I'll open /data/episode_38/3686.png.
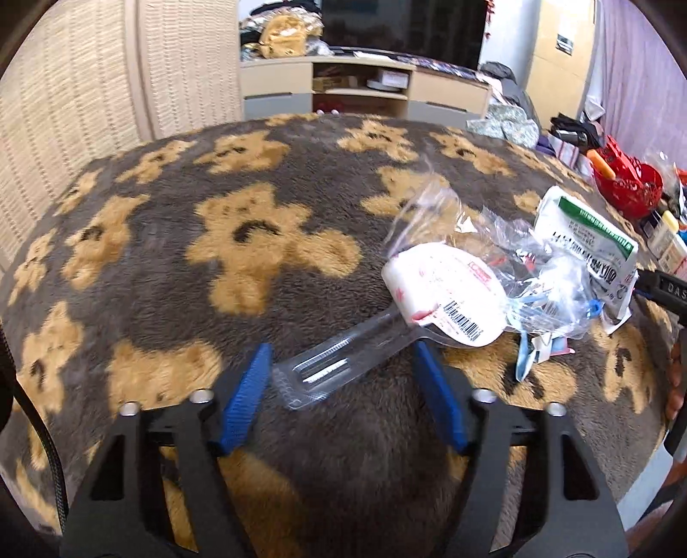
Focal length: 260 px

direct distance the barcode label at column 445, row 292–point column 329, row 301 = 6.0 cm.
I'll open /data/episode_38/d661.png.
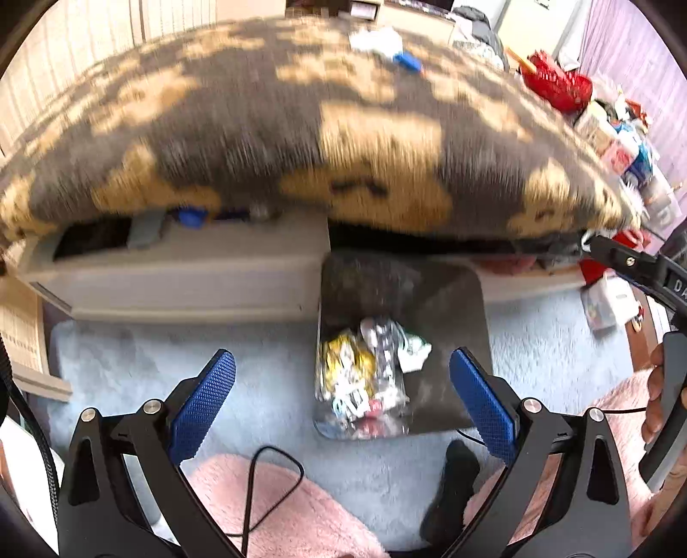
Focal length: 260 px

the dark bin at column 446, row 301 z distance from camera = 33.6 cm.
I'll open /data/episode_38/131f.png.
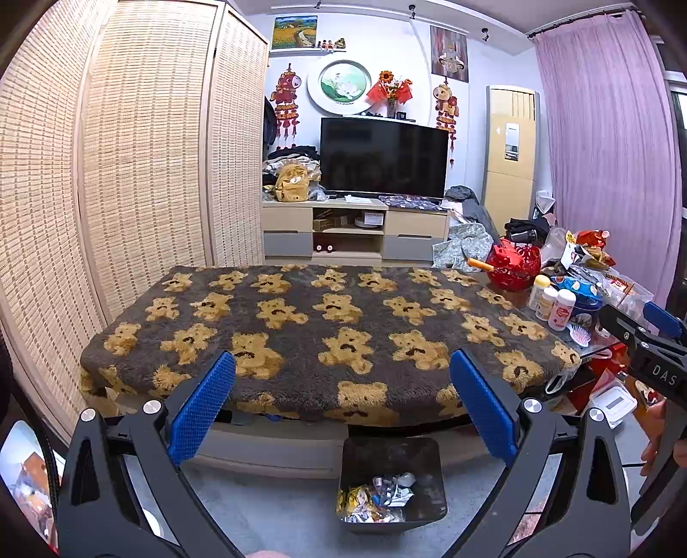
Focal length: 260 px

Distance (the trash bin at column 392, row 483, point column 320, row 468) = 18.0 cm.
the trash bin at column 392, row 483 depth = 45.9 cm.
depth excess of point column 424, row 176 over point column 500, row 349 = 158.8 cm.
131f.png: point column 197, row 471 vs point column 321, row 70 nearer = Point column 197, row 471.
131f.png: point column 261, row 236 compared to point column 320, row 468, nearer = Point column 320, row 468.
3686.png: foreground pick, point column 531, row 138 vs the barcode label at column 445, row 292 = The barcode label at column 445, row 292.
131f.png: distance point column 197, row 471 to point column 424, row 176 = 235.8 cm.
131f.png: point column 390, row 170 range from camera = 203.6 cm.
